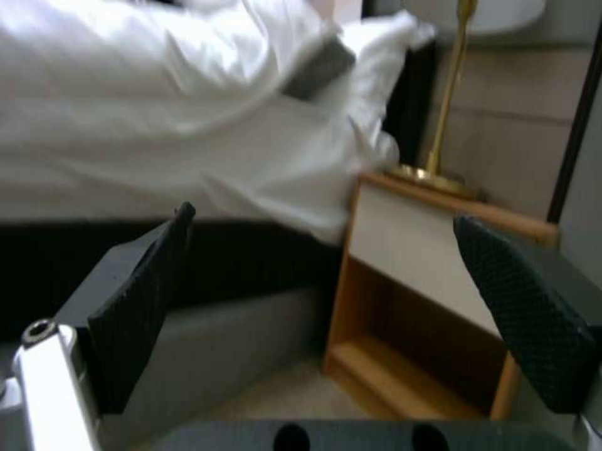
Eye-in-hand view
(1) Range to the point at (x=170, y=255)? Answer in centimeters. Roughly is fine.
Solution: 10 centimeters.
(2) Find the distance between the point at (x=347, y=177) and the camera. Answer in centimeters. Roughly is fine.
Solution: 69 centimeters.
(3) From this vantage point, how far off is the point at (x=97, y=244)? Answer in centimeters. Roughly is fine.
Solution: 43 centimeters.
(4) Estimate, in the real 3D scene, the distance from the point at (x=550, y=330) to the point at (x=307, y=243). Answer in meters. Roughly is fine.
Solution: 0.63 meters.
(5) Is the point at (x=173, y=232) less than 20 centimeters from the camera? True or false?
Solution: True.
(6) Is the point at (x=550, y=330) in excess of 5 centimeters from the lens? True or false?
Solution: True.
